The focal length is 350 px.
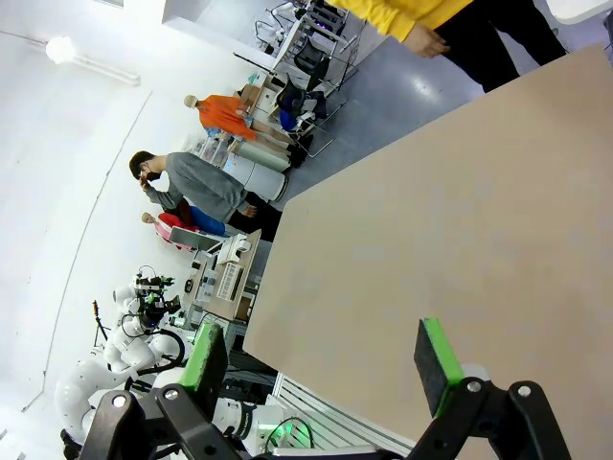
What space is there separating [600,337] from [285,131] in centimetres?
407.4

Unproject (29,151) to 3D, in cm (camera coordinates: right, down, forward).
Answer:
(-334.3, -101.7, 311.5)

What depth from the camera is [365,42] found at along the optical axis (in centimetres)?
392.3

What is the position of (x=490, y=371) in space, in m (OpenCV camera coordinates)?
(0.230, 0.169, 0.371)

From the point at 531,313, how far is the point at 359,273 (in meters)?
0.410

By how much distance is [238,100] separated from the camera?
12.296ft

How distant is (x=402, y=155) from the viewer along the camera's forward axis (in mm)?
743

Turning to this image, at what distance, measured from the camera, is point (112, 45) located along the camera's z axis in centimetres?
329.2

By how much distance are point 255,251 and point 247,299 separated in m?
0.322

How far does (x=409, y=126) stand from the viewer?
7.880 feet

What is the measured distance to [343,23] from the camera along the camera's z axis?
4400mm

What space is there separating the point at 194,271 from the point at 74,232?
1.536 meters

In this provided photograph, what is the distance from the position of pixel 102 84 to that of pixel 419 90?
380.0cm

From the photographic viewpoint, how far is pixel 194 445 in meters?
0.072

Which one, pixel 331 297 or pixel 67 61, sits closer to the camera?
pixel 331 297

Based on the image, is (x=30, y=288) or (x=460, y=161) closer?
(x=460, y=161)

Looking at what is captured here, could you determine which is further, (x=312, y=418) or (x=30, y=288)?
(x=30, y=288)

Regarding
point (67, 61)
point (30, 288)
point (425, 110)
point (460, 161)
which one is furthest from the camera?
point (67, 61)

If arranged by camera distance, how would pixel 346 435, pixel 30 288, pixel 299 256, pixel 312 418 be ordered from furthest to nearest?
1. pixel 30 288
2. pixel 299 256
3. pixel 312 418
4. pixel 346 435

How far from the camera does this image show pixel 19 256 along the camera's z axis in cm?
298.7

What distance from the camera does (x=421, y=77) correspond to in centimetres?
247.8

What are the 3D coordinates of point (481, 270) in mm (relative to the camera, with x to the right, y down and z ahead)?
(247, 48, 450)

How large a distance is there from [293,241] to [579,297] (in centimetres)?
91.6
